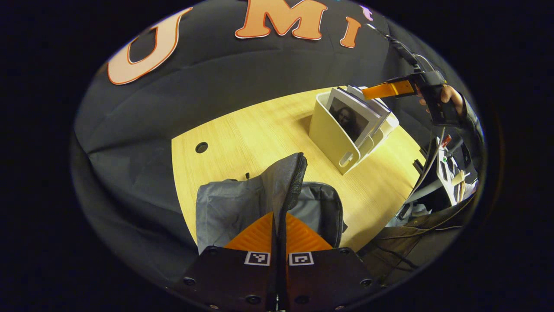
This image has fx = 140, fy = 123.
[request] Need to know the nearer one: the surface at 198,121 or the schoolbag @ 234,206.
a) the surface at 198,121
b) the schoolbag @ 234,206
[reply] b)
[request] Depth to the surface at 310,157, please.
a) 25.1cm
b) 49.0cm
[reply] b)
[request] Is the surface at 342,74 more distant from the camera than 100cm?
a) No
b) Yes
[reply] a)
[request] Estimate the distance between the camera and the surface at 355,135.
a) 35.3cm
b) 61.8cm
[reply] a)
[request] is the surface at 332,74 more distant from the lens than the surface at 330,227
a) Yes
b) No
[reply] a)
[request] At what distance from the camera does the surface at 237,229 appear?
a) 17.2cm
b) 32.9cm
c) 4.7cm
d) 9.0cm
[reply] b)
